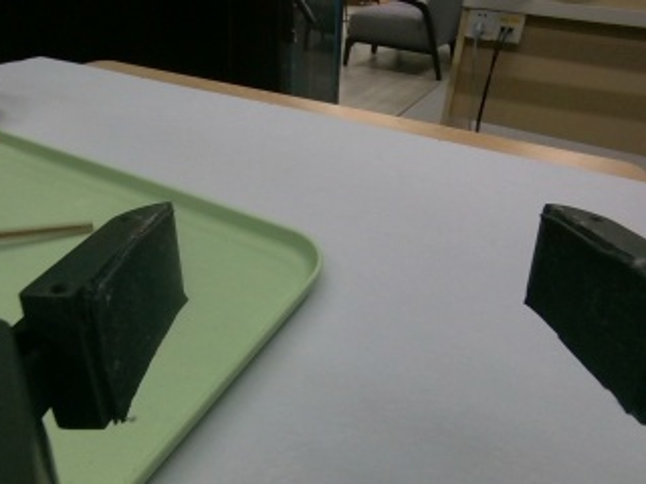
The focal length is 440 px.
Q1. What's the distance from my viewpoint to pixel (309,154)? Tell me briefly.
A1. That's 397 millimetres.

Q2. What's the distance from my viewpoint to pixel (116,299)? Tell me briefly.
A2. That's 75 millimetres.

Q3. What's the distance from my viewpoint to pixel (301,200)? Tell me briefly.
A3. That's 328 millimetres.

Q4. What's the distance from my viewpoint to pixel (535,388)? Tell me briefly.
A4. That's 192 millimetres.

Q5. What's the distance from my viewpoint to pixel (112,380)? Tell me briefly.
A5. That's 73 millimetres.

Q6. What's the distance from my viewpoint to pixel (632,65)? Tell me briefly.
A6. That's 1081 millimetres.

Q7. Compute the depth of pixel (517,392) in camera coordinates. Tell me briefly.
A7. It's 191 millimetres away.

